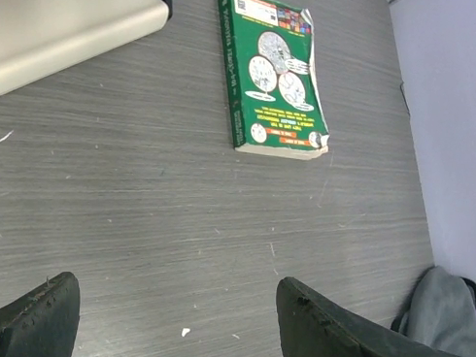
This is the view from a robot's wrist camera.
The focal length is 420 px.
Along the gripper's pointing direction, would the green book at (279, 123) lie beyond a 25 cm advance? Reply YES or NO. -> YES.
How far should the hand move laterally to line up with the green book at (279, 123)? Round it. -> 12 cm to the right.
